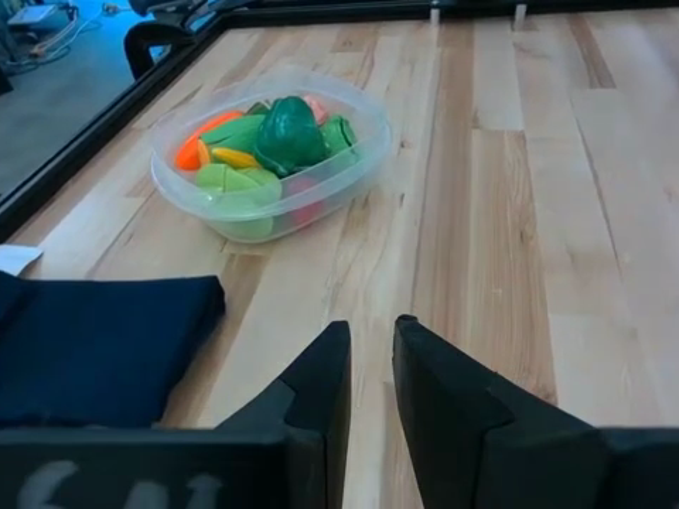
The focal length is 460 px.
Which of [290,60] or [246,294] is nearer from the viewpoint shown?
[246,294]

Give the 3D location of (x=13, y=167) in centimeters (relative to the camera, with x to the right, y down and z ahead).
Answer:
(-158.7, -42.4, 216.9)

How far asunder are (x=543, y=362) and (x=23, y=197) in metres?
0.413

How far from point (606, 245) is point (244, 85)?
1.326 ft

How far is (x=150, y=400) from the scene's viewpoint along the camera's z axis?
22.0 centimetres

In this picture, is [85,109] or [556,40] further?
[85,109]

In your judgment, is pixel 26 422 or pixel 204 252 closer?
pixel 26 422

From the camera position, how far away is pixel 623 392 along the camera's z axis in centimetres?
22.4

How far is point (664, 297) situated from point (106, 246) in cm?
37.0

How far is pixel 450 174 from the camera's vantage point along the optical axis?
14.41 inches

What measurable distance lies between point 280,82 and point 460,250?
324mm

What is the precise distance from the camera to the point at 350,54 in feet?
1.867

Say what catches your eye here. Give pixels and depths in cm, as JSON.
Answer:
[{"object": "bowl", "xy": [174, 178], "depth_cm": 31.8}]

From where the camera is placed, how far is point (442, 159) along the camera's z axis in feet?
1.259

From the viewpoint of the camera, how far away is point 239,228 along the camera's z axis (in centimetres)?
30.8

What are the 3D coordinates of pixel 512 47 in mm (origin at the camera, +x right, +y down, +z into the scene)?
(200, -240, 536)

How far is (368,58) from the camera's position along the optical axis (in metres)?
0.552

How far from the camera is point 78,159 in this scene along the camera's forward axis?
0.431 meters
